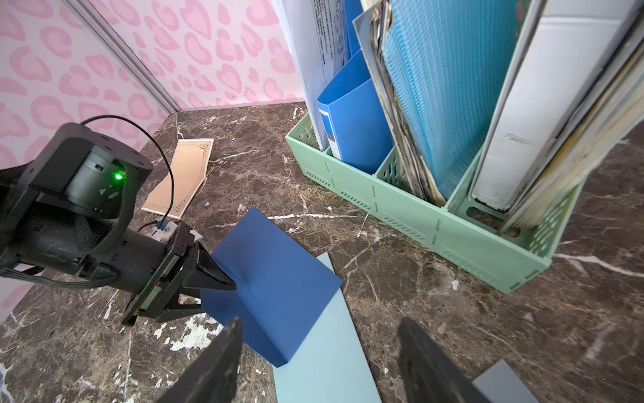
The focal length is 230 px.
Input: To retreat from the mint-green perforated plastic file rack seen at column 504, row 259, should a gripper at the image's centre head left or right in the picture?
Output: left
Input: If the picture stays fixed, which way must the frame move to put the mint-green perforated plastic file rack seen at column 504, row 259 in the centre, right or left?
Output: right
